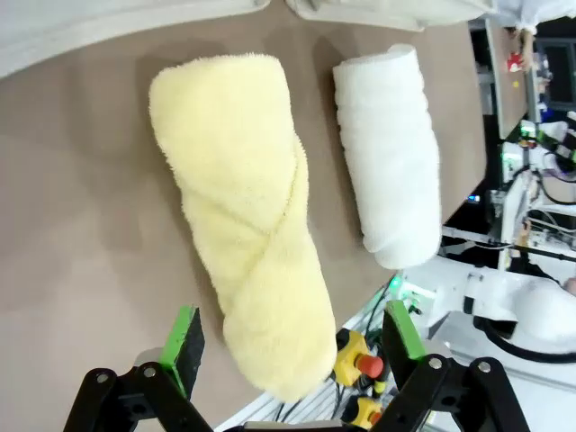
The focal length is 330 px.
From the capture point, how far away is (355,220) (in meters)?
0.34

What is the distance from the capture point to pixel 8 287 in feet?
0.46

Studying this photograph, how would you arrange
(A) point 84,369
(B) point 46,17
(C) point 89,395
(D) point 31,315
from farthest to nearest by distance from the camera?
(A) point 84,369
(D) point 31,315
(B) point 46,17
(C) point 89,395

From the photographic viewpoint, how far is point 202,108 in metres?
0.15

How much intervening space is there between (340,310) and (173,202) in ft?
0.73

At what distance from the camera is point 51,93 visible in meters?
0.14

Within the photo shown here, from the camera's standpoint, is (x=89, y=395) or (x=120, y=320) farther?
(x=120, y=320)

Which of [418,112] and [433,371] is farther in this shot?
[418,112]

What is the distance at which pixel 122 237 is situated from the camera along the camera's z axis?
0.19 metres

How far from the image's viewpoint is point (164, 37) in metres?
0.19

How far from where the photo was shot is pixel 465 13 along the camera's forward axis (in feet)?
0.99

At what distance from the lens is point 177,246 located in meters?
0.21

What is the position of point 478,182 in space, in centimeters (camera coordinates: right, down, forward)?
(43.3, -8.9, 65.2)

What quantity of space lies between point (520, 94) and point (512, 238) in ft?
2.98

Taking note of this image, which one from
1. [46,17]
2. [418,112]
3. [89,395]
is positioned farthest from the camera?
[418,112]

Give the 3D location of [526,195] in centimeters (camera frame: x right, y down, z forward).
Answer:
(164.0, -17.7, 182.1)

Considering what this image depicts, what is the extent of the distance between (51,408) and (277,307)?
17.9 centimetres

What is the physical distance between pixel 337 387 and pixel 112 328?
0.57 meters

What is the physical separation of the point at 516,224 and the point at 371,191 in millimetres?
1914

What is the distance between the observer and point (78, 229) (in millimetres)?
169

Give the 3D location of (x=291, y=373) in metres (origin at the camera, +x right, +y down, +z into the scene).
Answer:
(0.002, 0.104, 0.207)

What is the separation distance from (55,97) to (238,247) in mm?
143

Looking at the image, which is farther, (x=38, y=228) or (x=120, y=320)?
(x=120, y=320)
